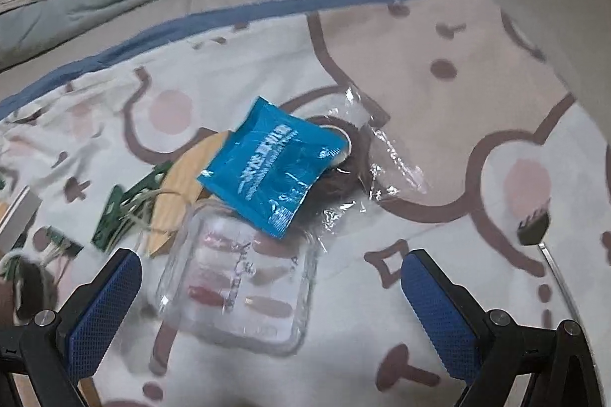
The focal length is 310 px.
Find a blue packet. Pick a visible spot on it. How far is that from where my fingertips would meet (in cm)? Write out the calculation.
Where the fingertips would meet: pixel (275, 248), depth ≈ 12.9 cm
Blue packet: pixel (265, 168), depth ≈ 16.0 cm
Forward = object depth − fingertip depth = 16.0 − 12.9 = 3.1 cm
Right of the fingertips ≈ -0.5 cm
Down from the fingertips ≈ -3.4 cm
Distance = √(forward² + right² + down²) = √(3.1² + (-0.5)² + (-3.4)²) = 4.6 cm
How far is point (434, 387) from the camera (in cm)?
10.5
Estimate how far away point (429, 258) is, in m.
0.097
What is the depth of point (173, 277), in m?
0.142
